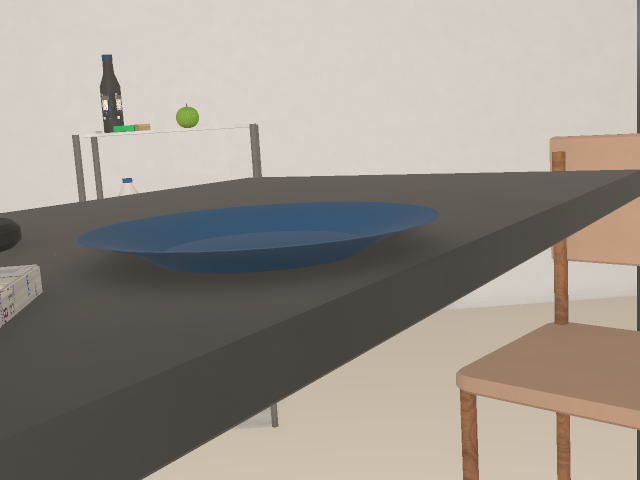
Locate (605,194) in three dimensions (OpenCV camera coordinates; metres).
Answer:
(0.273, -0.043, 0.720)

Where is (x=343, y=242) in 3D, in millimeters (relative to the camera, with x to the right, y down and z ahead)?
(11, 1, 363)

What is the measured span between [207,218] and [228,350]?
278 millimetres

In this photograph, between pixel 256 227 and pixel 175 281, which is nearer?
pixel 175 281

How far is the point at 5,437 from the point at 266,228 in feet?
1.098

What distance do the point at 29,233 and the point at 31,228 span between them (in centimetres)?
3.9

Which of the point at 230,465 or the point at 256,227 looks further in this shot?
the point at 230,465

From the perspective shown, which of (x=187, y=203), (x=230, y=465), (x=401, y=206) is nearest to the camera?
(x=401, y=206)

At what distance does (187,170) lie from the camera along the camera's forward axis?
11.298 ft

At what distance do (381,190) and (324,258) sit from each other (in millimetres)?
437

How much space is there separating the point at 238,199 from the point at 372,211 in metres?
0.340

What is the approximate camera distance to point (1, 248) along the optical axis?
520 millimetres

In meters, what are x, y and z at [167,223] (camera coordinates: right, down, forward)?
(-0.103, -0.011, 0.508)

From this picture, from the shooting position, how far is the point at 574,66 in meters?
3.471

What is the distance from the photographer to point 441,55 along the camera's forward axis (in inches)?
135.08

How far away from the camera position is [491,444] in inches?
82.43

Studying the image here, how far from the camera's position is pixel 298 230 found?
50.9 centimetres

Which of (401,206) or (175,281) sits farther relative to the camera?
(401,206)

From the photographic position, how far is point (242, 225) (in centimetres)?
52.0

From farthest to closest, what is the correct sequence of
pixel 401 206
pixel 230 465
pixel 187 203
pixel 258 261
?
1. pixel 230 465
2. pixel 187 203
3. pixel 401 206
4. pixel 258 261

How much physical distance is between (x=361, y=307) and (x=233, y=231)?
19.7 cm

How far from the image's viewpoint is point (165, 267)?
0.411 metres

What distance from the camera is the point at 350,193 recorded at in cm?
80.8
